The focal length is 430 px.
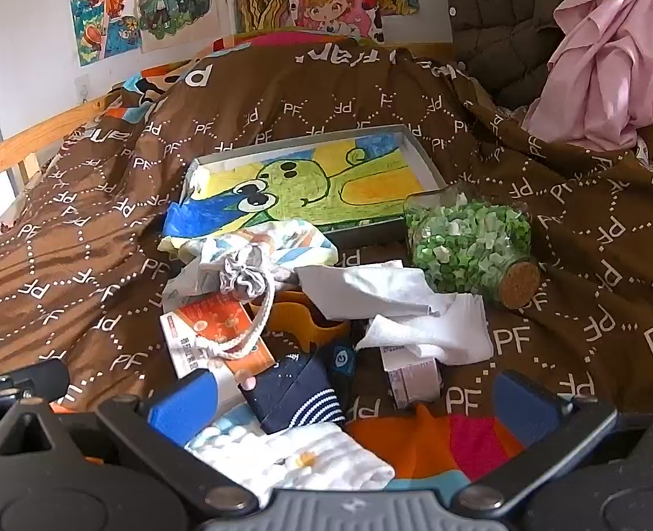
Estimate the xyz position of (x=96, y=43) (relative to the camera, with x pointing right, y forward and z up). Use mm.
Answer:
(-748, 1109, 707)

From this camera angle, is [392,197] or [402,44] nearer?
[392,197]

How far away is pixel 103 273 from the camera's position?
0.496 metres

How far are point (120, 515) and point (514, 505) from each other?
5.7cm

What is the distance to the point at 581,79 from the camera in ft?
1.514

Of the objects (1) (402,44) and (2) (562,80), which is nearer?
(2) (562,80)

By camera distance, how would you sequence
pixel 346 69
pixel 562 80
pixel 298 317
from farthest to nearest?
pixel 346 69 > pixel 562 80 > pixel 298 317

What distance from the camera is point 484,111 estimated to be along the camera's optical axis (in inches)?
24.13

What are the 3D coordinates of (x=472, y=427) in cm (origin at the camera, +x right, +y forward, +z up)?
(10.4, 28.5, -11.7)

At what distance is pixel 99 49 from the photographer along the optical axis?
3.673 feet

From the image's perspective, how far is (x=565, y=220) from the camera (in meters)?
0.422

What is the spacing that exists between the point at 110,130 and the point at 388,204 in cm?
70.2

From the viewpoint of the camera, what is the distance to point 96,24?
1075 millimetres

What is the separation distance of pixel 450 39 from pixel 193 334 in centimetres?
110.7

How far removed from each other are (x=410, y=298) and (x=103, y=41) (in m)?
1.321

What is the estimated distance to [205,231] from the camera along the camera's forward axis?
56.6 cm

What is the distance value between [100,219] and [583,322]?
0.581 metres

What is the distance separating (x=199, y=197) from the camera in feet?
2.053

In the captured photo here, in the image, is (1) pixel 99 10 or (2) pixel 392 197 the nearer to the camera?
(2) pixel 392 197

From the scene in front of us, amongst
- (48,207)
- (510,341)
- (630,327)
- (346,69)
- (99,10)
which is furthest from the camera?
(99,10)

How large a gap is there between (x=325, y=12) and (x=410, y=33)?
24.4cm

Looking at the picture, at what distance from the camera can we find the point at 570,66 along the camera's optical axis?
46.8cm

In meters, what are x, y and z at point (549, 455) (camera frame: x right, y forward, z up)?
(0.039, 0.063, -0.033)
